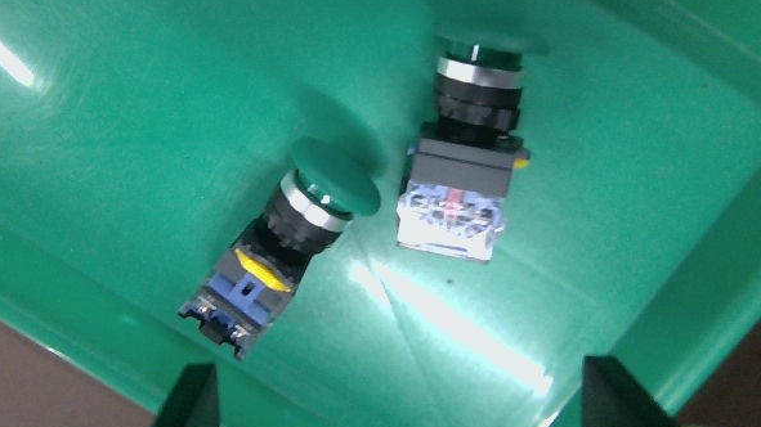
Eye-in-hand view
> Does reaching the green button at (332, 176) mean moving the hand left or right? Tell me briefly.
Going by the photo, left.
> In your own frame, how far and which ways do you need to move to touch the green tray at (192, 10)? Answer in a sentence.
The green tray is 72 mm to the left, 105 mm up and 76 mm forward.
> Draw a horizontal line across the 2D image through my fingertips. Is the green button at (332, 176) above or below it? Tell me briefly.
In the 2D image, the green button at (332, 176) is above the fingertips.
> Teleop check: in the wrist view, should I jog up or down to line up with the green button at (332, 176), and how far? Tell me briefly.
46 mm up in the tool frame.
